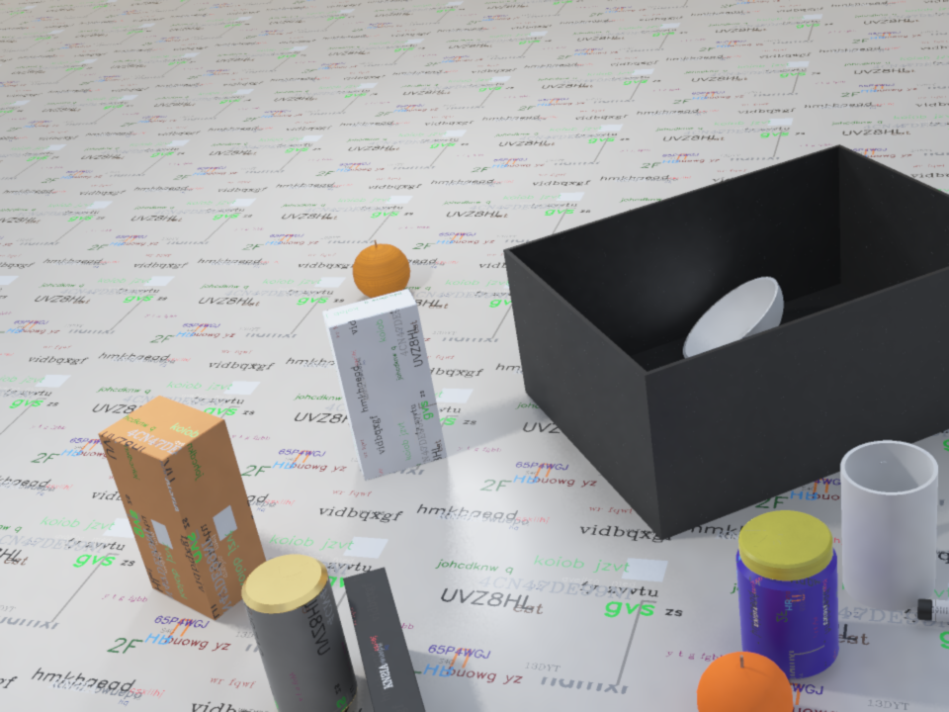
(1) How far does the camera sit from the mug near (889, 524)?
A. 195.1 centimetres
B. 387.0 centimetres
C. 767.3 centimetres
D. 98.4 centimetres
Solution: D
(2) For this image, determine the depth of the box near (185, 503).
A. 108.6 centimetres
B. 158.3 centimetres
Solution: A
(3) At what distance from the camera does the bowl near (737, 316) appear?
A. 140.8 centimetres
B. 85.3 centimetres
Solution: A
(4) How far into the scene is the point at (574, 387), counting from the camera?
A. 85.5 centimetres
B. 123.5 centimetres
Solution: B
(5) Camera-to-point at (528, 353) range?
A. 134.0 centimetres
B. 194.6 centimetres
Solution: A
